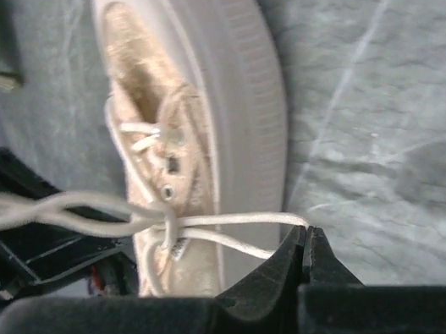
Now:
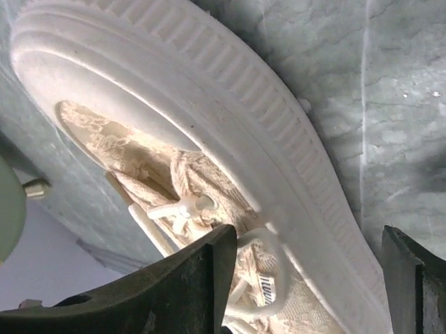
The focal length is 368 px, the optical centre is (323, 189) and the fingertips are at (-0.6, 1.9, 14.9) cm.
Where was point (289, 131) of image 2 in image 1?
[270, 117]
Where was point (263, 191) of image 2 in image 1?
[226, 147]
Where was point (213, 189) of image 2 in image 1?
[189, 127]
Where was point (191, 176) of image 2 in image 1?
[180, 107]
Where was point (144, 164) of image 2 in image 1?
[141, 88]
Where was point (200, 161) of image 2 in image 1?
[194, 98]
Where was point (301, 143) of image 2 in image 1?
[273, 132]
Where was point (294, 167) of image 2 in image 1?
[259, 145]
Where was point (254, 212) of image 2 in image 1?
[210, 160]
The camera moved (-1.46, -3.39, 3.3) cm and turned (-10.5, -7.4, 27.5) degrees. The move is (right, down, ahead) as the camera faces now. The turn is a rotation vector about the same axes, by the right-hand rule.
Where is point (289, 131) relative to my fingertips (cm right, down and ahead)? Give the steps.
Match in image 1: (270, 117)
Lens distortion: small
Corrected for the turn = (270, 117) rotated by (10.5, 7.4, -27.5) degrees = (271, 71)
Disparity in y = 71 - 131 = -60 px
Pixels from centre = 71 - 189 = -118 px
Depth = (focal length * move down - pixels from centre * move ahead) / disparity = (368 * (-3.39) - (-118) * 3.3) / (-60) = (-1247.52 - (-389.4)) / (-60) = -858.12 / (-60) = 14.3 cm
Right of the camera = (x - centre x) * depth / focal length = (289 - 323) * 14.3 / 368 = -1.3 cm
Down from the camera = (y - centre y) * depth / focal length = (131 - 189) * 14.3 / 368 = -2.3 cm
Offset = (right, down, depth) - fingertips = (-1.3, -2.3, 14.3) - (-0.6, 1.9, 14.9) = (-0.7, -4.2, -0.6) cm
Between the fingers? no
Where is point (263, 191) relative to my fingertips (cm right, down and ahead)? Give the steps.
Match in image 1: (226, 147)
Lens distortion: small
Corrected for the turn = (226, 147) rotated by (10.5, 7.4, -27.5) degrees = (248, 120)
Disparity in y = 120 - 191 = -71 px
Pixels from centre = 120 - 189 = -69 px
Depth = (focal length * move down - pixels from centre * move ahead) / disparity = (368 * (-3.39) - (-69) * 3.3) / (-71) = (-1247.52 - (-227.7)) / (-71) = -1019.82 / (-71) = 14.4 cm
Right of the camera = (x - centre x) * depth / focal length = (263 - 323) * 14.4 / 368 = -2.3 cm
Down from the camera = (y - centre y) * depth / focal length = (191 - 189) * 14.4 / 368 = 0.1 cm
Offset = (right, down, depth) - fingertips = (-2.3, 0.1, 14.4) - (-0.6, 1.9, 14.9) = (-1.7, -1.8, -0.5) cm
Between the fingers? maybe
